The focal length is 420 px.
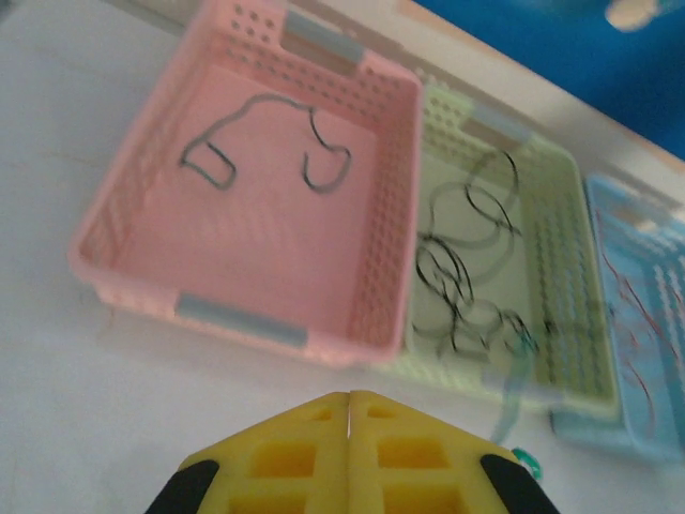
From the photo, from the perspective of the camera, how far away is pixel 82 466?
0.843 feet

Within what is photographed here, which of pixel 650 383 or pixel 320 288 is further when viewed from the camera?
pixel 650 383

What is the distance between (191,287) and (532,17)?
0.391 meters

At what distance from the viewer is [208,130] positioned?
15.23 inches

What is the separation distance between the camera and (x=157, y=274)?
31.9cm

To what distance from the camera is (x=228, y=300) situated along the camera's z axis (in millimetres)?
333

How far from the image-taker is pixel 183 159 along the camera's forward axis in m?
0.366

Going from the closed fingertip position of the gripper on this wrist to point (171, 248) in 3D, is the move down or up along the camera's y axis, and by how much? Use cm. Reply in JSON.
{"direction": "up", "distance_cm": 4.1}

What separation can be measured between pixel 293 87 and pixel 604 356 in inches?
15.48

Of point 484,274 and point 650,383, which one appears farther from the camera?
point 650,383

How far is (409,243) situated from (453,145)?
0.211m

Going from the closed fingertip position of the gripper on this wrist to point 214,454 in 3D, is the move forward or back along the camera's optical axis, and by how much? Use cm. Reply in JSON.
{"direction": "back", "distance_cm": 2.7}

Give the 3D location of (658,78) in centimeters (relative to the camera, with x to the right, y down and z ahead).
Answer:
(31.6, -17.8, 41.8)

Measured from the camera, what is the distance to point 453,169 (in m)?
0.505

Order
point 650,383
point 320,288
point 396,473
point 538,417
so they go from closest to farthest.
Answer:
point 396,473
point 320,288
point 538,417
point 650,383

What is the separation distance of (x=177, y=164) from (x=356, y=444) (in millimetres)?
346

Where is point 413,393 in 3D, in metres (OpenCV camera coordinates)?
(0.062, 0.120, 0.369)

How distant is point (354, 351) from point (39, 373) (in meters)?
0.203

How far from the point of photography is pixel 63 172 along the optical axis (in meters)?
0.325

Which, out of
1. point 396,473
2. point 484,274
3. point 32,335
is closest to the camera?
point 396,473

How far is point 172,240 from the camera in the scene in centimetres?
33.4

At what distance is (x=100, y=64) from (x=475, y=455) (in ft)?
1.459

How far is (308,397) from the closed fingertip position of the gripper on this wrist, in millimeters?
250

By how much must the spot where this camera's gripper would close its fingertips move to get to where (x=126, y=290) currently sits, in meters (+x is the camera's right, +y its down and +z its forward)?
(-0.122, -0.016, 0.140)

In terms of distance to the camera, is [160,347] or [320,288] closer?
[160,347]

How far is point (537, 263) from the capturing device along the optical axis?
477 mm

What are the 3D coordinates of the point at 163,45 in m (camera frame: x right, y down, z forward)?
(-0.179, -0.210, 0.415)
